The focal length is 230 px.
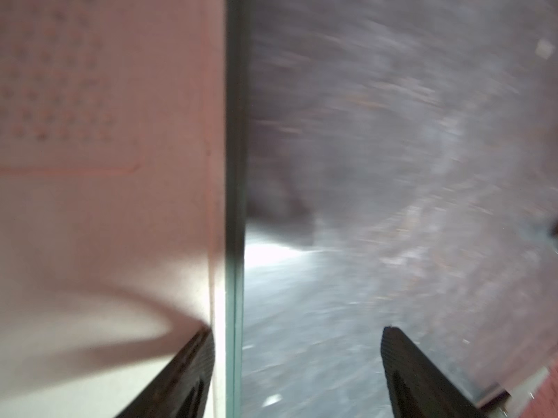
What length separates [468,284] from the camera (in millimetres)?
181

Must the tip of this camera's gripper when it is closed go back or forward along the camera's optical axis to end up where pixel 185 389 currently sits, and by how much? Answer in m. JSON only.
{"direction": "back", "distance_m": 0.020}

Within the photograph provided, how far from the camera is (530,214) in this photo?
6.81 inches

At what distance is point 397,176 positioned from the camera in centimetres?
10.7

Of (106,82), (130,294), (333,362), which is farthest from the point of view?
(333,362)

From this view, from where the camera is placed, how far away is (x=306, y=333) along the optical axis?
0.426 feet

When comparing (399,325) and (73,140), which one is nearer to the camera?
(73,140)

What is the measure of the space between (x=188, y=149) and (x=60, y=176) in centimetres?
3.3

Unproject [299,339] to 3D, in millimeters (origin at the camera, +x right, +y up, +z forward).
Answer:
(12, -68, 130)

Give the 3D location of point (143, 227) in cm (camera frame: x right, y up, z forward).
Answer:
(-4.4, -0.6, 8.1)

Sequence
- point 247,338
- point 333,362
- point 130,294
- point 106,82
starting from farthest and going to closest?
point 333,362, point 247,338, point 130,294, point 106,82

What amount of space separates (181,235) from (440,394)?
0.293 feet

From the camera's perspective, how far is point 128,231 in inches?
3.13

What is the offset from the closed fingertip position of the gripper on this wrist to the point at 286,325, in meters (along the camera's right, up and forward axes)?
(-0.004, -0.006, 0.026)

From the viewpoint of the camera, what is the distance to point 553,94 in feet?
0.414

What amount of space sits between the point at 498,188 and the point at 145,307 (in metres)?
0.206

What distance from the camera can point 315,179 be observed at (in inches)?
3.71

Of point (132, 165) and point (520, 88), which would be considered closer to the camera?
point (132, 165)

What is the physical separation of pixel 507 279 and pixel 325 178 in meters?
0.247

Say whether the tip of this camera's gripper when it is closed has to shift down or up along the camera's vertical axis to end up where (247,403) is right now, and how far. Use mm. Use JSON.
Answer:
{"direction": "down", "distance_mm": 59}

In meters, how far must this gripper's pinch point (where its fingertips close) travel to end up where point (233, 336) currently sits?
0.033

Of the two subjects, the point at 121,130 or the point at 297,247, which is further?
the point at 297,247

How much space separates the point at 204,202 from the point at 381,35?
0.084 m

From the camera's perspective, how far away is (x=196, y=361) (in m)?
0.082

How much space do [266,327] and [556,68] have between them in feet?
0.686

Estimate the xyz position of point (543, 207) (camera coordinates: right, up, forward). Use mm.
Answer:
(222, 1, 177)

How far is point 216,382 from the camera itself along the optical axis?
118 mm
